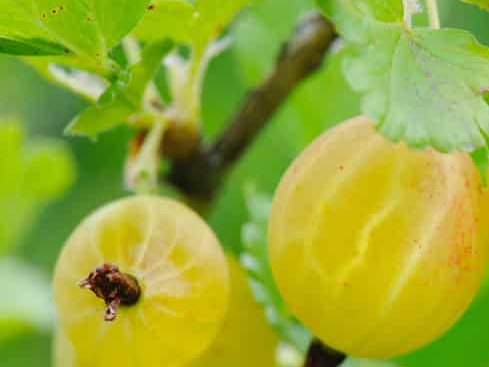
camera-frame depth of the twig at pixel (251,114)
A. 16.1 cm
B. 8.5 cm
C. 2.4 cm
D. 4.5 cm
A. 16.1 cm
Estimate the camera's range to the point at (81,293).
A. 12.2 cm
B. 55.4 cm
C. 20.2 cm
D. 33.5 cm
A. 12.2 cm
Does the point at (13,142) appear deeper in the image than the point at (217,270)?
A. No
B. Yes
B. Yes
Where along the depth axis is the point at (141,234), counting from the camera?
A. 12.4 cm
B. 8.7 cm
A. 12.4 cm
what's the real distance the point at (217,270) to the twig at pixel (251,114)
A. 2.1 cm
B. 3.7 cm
B. 3.7 cm
